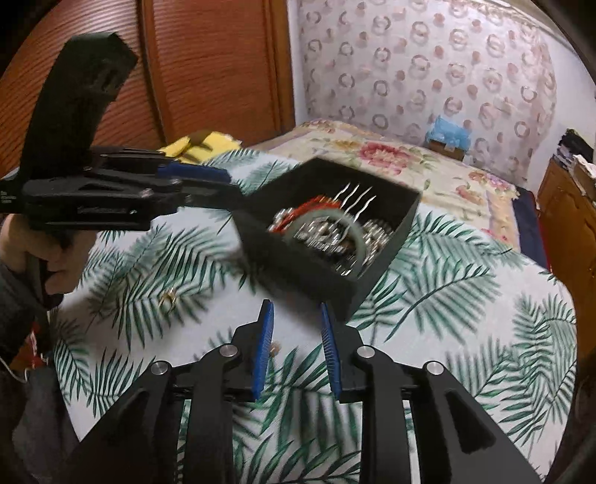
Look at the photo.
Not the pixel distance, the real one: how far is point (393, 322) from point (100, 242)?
41.9 cm.
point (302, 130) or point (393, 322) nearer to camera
Point (393, 322).
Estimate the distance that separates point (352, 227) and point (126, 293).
24.7 cm.
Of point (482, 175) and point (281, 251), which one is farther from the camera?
Point (482, 175).
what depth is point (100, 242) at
27.4 cm.
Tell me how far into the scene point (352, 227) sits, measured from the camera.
18.8 cm.
